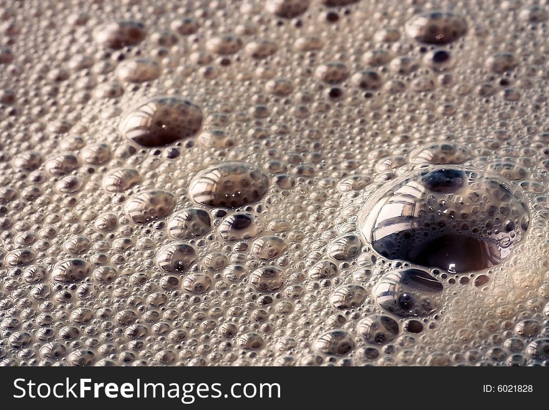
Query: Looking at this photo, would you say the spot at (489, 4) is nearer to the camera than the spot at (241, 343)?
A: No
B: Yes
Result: A
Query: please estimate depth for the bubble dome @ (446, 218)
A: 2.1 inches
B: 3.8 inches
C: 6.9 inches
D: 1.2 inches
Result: B
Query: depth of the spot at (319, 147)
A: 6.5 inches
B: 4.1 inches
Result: B
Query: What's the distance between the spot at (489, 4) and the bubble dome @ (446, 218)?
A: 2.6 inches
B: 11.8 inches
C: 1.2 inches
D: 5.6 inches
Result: C
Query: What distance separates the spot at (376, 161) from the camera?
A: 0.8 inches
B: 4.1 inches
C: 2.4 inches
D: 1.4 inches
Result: B
